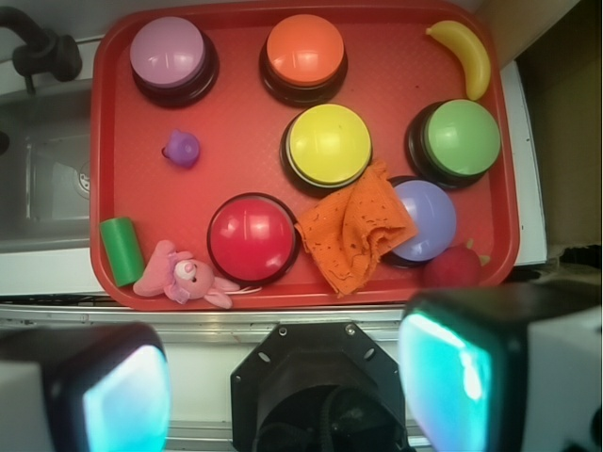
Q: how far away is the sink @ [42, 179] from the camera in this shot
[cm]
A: 30.6
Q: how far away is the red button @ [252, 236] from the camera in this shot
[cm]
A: 26.5
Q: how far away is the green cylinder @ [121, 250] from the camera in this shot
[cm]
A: 27.3
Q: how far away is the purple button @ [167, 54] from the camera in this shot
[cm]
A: 27.8
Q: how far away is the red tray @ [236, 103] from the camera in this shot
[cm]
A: 30.6
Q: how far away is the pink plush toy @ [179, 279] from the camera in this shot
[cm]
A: 26.6
